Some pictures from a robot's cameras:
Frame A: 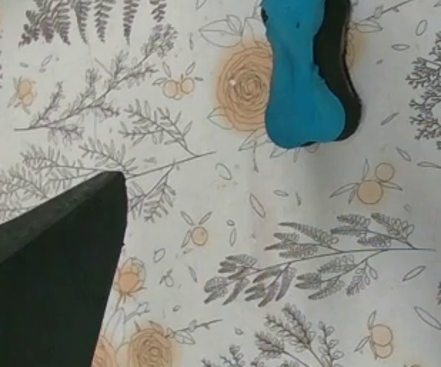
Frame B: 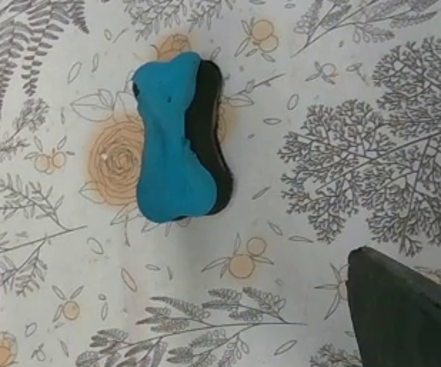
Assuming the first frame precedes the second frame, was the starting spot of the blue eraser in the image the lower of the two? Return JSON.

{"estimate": "no"}

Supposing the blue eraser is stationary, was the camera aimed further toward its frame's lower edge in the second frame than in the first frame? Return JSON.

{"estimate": "no"}

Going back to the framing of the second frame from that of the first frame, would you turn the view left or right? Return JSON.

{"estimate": "right"}

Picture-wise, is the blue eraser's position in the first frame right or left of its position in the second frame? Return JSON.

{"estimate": "right"}

